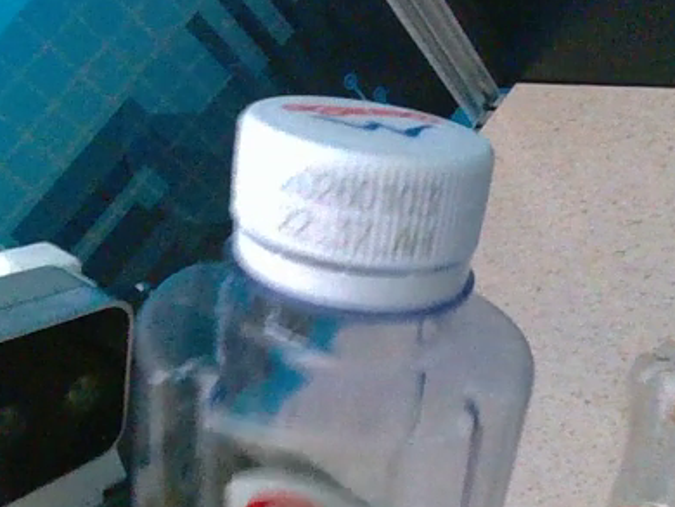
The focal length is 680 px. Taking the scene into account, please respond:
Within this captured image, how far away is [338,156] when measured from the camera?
7.5cm

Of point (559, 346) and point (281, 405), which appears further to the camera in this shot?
point (559, 346)

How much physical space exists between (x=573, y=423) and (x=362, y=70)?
1.599ft

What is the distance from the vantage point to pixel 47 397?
0.14m

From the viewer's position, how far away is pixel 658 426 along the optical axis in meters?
0.40

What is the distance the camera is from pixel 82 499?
0.525ft

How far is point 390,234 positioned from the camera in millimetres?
76

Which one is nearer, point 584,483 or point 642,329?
point 584,483

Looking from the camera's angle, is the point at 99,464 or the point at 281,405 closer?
the point at 281,405

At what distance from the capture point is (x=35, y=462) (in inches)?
5.72

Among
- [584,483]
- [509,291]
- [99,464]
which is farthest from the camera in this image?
[509,291]

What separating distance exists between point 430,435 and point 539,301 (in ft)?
1.76

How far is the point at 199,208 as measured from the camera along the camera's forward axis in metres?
0.74

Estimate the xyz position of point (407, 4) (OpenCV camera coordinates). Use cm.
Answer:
(8.2, -28.3, 80.1)

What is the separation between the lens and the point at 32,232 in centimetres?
66.2

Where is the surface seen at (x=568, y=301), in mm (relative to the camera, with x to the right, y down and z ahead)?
(197, 41, 566)

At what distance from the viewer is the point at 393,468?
0.08 meters

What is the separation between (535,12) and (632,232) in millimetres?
274

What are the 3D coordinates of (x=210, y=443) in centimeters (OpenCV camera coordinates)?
(-1.6, 2.3, 8.2)

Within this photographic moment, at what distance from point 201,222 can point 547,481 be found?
0.45 meters

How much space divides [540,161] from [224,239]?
0.35 m

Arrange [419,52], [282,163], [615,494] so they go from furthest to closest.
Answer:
[419,52]
[615,494]
[282,163]

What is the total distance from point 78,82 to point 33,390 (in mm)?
579
